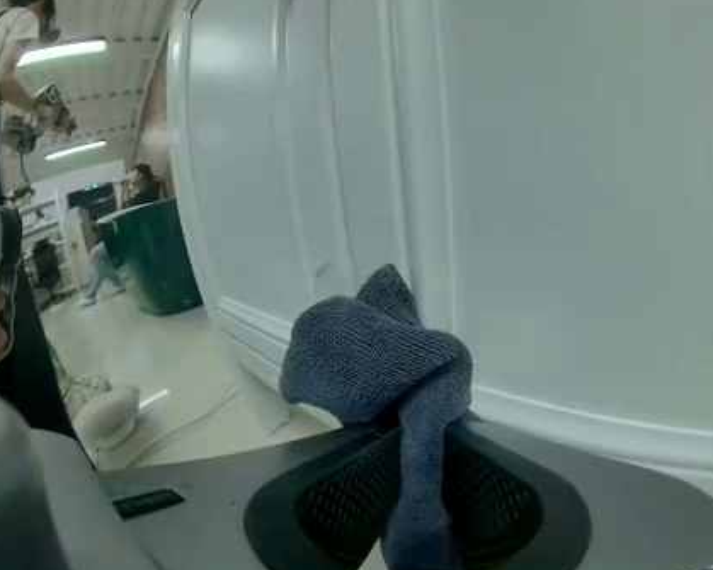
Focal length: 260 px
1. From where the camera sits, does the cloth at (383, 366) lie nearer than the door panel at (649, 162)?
No
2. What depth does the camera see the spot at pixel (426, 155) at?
2.9 inches
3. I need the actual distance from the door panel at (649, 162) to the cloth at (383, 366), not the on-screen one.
3.9 inches
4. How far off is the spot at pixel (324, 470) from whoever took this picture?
2.6 inches
